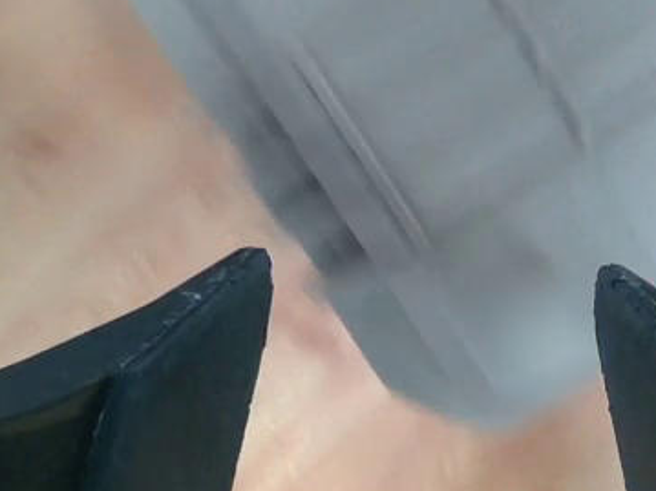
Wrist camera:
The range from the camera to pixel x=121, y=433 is 8.8 centimetres.
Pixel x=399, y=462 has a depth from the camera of 42.6 centimetres.
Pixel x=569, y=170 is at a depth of 16.8 centimetres.
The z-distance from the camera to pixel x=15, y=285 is 42.7 centimetres.
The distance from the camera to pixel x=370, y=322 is 20.3 centimetres.
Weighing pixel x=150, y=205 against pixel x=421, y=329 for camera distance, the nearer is pixel x=421, y=329.
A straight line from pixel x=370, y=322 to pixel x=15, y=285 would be 29.0 centimetres long.
